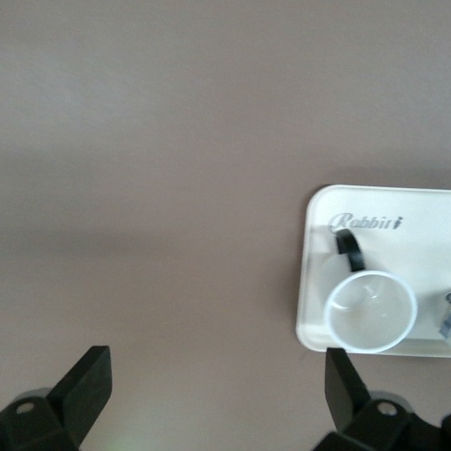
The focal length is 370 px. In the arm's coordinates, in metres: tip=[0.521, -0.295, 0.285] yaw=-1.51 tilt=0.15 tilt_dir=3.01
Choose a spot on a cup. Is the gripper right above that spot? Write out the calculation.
Cup: at (370, 310)
Spot straight below the gripper: (238, 224)
Error right in the image ≈ 0.164 m
Error up in the image ≈ -0.111 m
Image right, in the arm's axes = (cos(yaw), sin(yaw)) = (cos(-1.51), sin(-1.51)) = (0.061, -0.998)
Image up, in the arm's axes = (-sin(yaw), cos(yaw)) = (0.998, 0.061)
Move = error right × image right + error up × image up = 0.164 × (0.061, -0.998) + (-0.111) × (0.998, 0.061) = (-0.101, -0.170) m
Goal = tip + move = (0.521, -0.295) + (-0.101, -0.170) = (0.420, -0.465) m
Distance to move = √((-0.101)² + (-0.170)²) = 0.198 m
Lined up (within 0.02 m)? 0.198 ≥ 0.02, so no
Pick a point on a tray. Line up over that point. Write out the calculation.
Tray: at (443, 240)
Spot straight below the gripper: (238, 224)
Error right in the image ≈ 0.248 m
Error up in the image ≈ -0.023 m
Image right, in the arm's axes = (cos(yaw), sin(yaw)) = (cos(-1.51), sin(-1.51)) = (0.061, -0.998)
Image up, in the arm's axes = (-sin(yaw), cos(yaw)) = (0.998, 0.061)
Move = error right × image right + error up × image up = 0.248 × (0.061, -0.998) + (-0.023) × (0.998, 0.061) = (-0.008, -0.249) m
Goal = tip + move = (0.521, -0.295) + (-0.008, -0.249) = (0.513, -0.544) m
Distance to move = √((-0.008)² + (-0.249)²) = 0.249 m
Lined up to begin with (within 0.02 m)? 0.249 ≥ 0.02, so no
